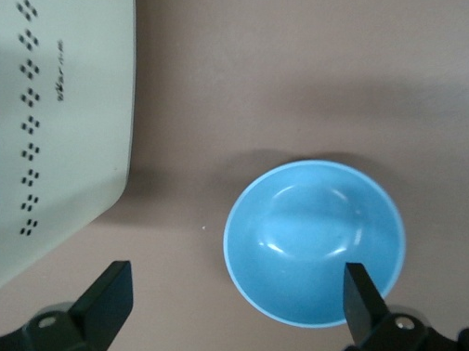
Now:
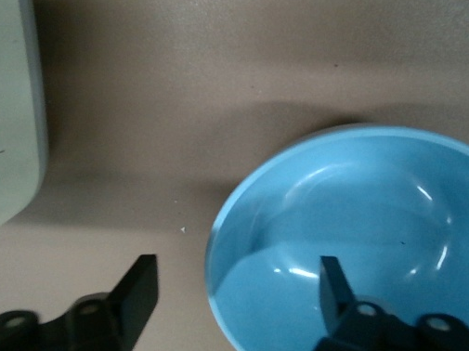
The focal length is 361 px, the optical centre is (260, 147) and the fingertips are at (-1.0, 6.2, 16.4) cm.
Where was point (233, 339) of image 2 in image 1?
[241, 289]
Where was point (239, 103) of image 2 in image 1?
[243, 149]
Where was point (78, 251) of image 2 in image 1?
[133, 243]
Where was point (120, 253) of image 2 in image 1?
[161, 244]
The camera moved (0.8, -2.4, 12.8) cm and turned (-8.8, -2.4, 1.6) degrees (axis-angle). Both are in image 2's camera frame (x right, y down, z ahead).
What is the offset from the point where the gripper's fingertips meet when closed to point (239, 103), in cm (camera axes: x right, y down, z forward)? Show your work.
Match in image 1: (243, 149)
Lens distortion: small
With the camera's turn undone = (243, 149) rotated by (8.8, 2.4, -1.6) degrees = (257, 93)
Disparity in x = 257 − 239 = 18 px
Pixels from centre = 257 − 260 = -3 px
Depth = (focal length × move right − pixels from centre × move ahead) / disparity = (361 × 0.8 − (-3) × 12.8) / 18 = (288.8 − (-38.4)) / 18 = 327.2 / 18 = 18.2 cm
Right of the camera = (x − centre x) × depth / focal length = (239 − 260) × 18.2 / 361 = -1.1 cm
Down from the camera = (y − centre y) × depth / focal length = (103 − 147) × 18.2 / 361 = -2.2 cm
Offset = (right, down, depth) − fingertips = (-1.1, -2.2, 18.2) − (-1.0, 6.2, 16.4) = (-0.1, -8.4, 1.8) cm
Between the fingers? no
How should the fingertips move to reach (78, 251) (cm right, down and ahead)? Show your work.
Match in image 1: (133, 243)
Lens distortion: small
With the camera's turn undone = (133, 243) rotated by (8.8, 2.4, -1.6) degrees = (155, 188)
Disparity in x = 155 − 78 = 77 px
Pixels from centre = 155 − 260 = -105 px
Depth = (focal length × move right − pixels from centre × move ahead) / disparity = (361 × 0.8 − (-105) × 12.8) / 77 = (288.8 − (-1344)) / 77 = 1632.8 / 77 = 21.2 cm
Right of the camera = (x − centre x) × depth / focal length = (78 − 260) × 21.2 / 361 = -10.7 cm
Down from the camera = (y − centre y) × depth / focal length = (251 − 147) × 21.2 / 361 = 6.1 cm
Offset = (right, down, depth) − fingertips = (-10.7, 6.1, 21.2) − (-1.0, 6.2, 16.4) = (-9.7, -0.1, 4.8) cm
Between the fingers? no
